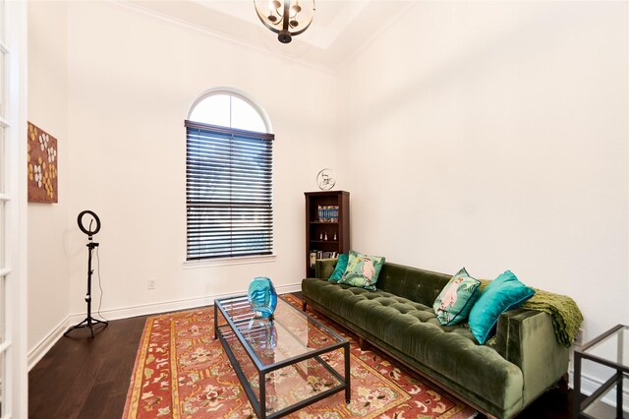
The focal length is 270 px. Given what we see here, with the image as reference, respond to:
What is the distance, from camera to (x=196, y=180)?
3.70 meters

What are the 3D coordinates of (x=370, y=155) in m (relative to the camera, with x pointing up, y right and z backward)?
(0.78, 0.81, -3.93)

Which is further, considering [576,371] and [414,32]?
[414,32]

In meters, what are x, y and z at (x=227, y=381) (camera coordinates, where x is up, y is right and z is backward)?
(-1.26, -0.64, -1.99)

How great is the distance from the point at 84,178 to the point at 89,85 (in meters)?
1.09

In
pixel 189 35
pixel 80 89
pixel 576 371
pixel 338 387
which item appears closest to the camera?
pixel 576 371

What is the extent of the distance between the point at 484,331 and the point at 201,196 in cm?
347

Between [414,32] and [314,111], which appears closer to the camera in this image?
[414,32]

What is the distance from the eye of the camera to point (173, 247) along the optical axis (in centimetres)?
353

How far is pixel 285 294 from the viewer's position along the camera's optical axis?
413 centimetres

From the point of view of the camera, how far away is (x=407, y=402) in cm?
175

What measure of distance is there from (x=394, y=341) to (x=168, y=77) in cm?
402

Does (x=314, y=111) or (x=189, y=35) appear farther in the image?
(x=314, y=111)

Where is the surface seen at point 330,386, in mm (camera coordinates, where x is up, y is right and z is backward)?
(-1212, 111, -1852)

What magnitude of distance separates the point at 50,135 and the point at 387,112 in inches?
147

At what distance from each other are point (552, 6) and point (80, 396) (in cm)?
442

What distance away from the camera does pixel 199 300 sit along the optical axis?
3652mm

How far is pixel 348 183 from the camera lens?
4.37 meters

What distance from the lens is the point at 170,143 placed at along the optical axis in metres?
3.53

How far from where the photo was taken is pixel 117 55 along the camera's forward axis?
3.27 m

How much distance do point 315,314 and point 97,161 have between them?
3156mm

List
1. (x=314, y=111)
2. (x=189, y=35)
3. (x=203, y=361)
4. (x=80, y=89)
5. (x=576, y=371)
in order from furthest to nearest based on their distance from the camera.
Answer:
1. (x=314, y=111)
2. (x=189, y=35)
3. (x=80, y=89)
4. (x=203, y=361)
5. (x=576, y=371)

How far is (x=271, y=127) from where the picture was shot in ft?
13.8
